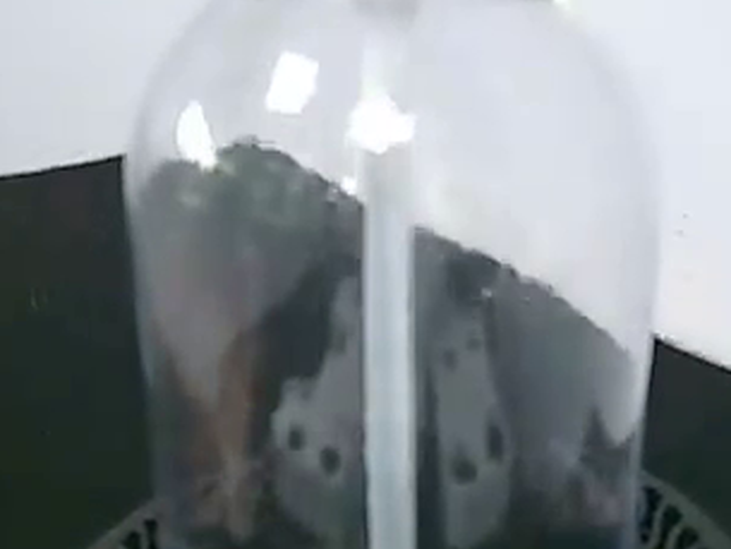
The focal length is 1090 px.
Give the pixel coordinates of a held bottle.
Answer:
[389, 372]

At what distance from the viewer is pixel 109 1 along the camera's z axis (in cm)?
61.6

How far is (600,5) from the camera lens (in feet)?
1.307

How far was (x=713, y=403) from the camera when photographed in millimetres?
329

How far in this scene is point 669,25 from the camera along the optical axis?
1.251ft

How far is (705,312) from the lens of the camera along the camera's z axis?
0.391 m

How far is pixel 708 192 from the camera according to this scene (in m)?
0.385

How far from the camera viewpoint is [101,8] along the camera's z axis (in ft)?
2.041

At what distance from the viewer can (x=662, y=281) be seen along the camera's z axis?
400mm
